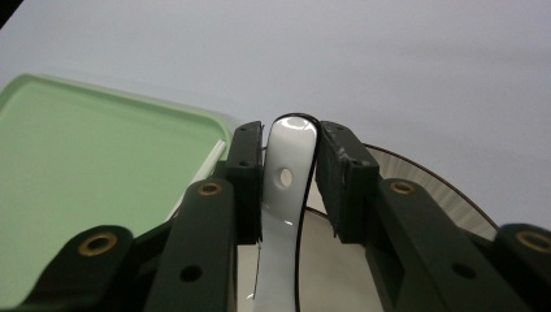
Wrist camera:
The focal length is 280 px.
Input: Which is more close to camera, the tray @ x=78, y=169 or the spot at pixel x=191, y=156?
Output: The spot at pixel x=191, y=156.
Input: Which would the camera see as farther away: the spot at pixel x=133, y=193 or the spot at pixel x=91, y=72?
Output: The spot at pixel x=91, y=72.
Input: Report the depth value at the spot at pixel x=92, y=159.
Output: About 26 centimeters.
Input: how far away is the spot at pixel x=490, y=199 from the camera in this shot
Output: About 14 centimeters.
